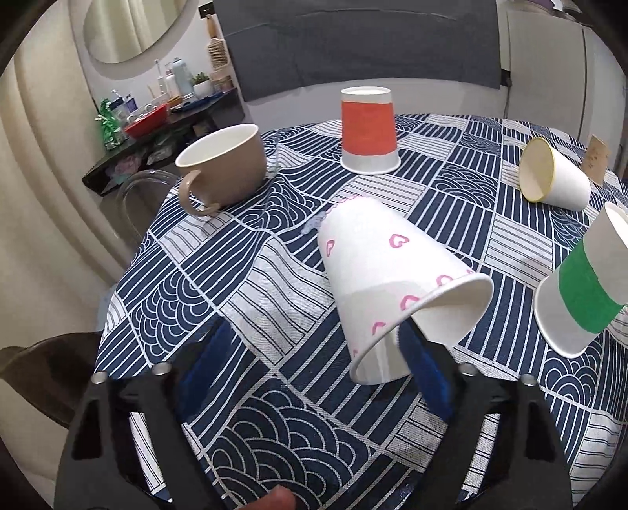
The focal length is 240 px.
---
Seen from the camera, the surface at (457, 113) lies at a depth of 78.3 cm.
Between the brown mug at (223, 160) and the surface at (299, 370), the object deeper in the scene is the brown mug at (223, 160).
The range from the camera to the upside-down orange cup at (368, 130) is 22.0 cm.
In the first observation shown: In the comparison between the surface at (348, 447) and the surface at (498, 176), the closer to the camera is the surface at (348, 447).
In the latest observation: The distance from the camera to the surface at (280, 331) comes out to 14.0 cm.
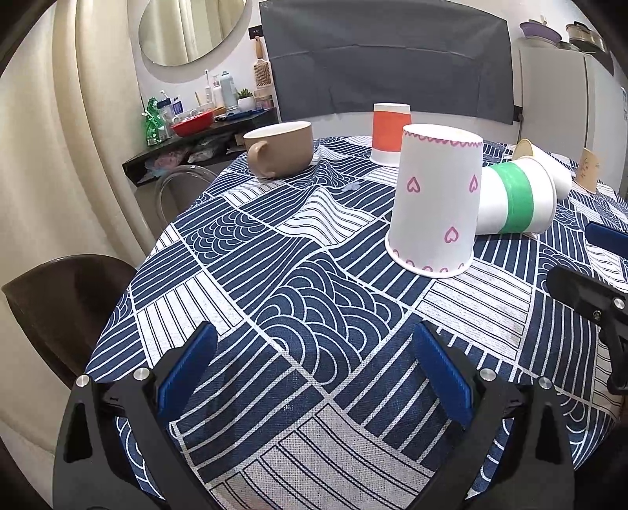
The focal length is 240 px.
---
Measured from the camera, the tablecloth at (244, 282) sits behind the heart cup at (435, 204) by 4.5 cm.
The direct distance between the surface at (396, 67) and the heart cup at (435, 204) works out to 98.2 cm.
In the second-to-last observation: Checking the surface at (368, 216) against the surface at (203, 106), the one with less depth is the surface at (368, 216).
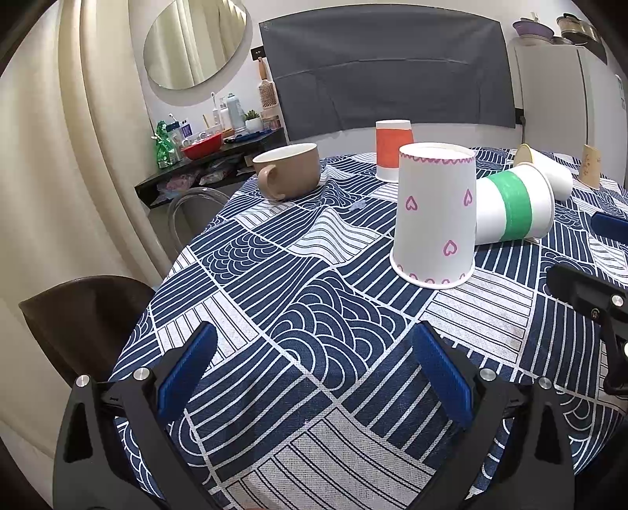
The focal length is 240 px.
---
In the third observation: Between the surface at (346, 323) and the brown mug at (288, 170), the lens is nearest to the surface at (346, 323).
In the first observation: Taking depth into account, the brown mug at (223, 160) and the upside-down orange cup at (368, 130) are 14.7 cm apart.
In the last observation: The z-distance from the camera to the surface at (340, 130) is 92.5 cm.
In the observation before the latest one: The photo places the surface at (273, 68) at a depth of 76.6 cm.
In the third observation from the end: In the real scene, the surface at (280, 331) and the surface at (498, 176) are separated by 29.6 cm, point to point.
